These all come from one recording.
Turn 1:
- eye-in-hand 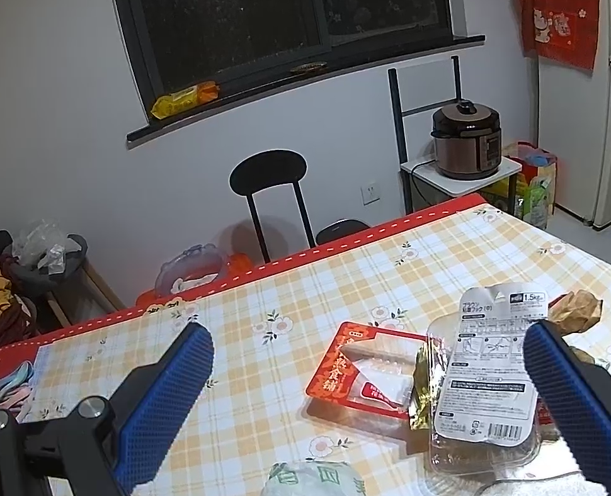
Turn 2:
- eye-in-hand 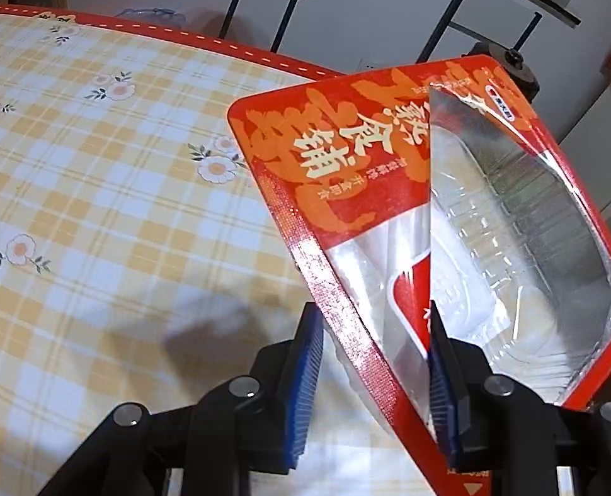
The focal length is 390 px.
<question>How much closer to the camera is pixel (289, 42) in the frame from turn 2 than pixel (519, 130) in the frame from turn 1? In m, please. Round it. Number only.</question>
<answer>0.5</answer>
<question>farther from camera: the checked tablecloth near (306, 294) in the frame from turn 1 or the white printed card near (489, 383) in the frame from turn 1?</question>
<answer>checked tablecloth</answer>
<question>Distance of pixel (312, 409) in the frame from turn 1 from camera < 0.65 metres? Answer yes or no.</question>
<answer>Yes</answer>
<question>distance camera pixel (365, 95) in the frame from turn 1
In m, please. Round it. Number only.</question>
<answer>1.5</answer>
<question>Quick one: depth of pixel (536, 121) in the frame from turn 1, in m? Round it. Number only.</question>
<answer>1.8</answer>
